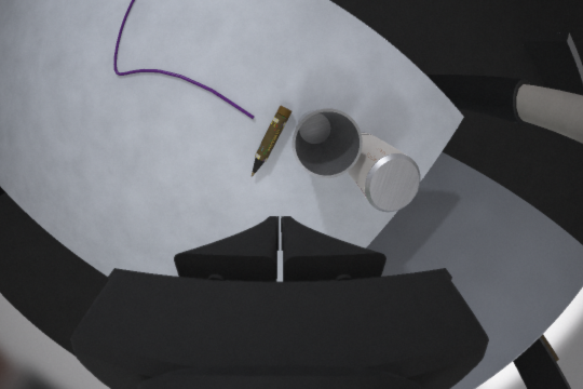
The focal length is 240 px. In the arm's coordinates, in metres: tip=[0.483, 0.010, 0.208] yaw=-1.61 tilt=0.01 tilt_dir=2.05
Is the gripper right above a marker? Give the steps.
Marker: pixel (271, 137)
Spot straight below the gripper: (281, 133)
Offset right in the image ≈ -0.014 m
Offset up in the image ≈ -0.003 m
Image right, in the arm's axes = (cos(yaw), sin(yaw)) = (cos(-1.61), sin(-1.61)) = (-0.039, -0.999)
Image up, in the arm's axes = (-sin(yaw), cos(yaw)) = (0.999, -0.039)
Move = offset right × image right + offset up × image up = -0.014 × (-0.039, -0.999) + (-0.003) × (0.999, -0.039) = (-0.002, 0.014) m
New position = tip + move = (0.483, 0.010) + (-0.002, 0.014) = (0.481, 0.024) m
Distance to move = √((-0.002)² + 0.014²) = 0.014 m
Lined up (within 0.02 m)? 0.014 < 0.02, so yes
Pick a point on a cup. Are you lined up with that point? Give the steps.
Cup: pixel (326, 143)
Spot straight below the gripper: (281, 133)
Offset right in the image ≈ 0.060 m
Offset up in the image ≈ -0.011 m
Image right, in the arm's axes = (cos(yaw), sin(yaw)) = (cos(-1.61), sin(-1.61)) = (-0.039, -0.999)
Image up, in the arm's axes = (-sin(yaw), cos(yaw)) = (0.999, -0.039)
Move = offset right × image right + offset up × image up = 0.060 × (-0.039, -0.999) + (-0.011) × (0.999, -0.039) = (-0.013, -0.060) m
New position = tip + move = (0.483, 0.010) + (-0.013, -0.060) = (0.470, -0.050) m
Distance to move = √((-0.013)² + (-0.060)²) = 0.061 m
Lined up (within 0.02 m)? 0.061 ≥ 0.02, so no
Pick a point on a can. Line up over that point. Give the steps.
Can: pixel (385, 175)
Spot straight below the gripper: (281, 133)
Offset right in the image ≈ 0.104 m
Offset up in the image ≈ -0.018 m
Image right, in the arm's axes = (cos(yaw), sin(yaw)) = (cos(-1.61), sin(-1.61)) = (-0.039, -0.999)
Image up, in the arm's axes = (-sin(yaw), cos(yaw)) = (0.999, -0.039)
Move = offset right × image right + offset up × image up = 0.104 × (-0.039, -0.999) + (-0.018) × (0.999, -0.039) = (-0.022, -0.103) m
New position = tip + move = (0.483, 0.010) + (-0.022, -0.103) = (0.461, -0.093) m
Distance to move = √((-0.022)² + (-0.103)²) = 0.105 m
Lined up already (within 0.02 m)? 0.105 ≥ 0.02, so no
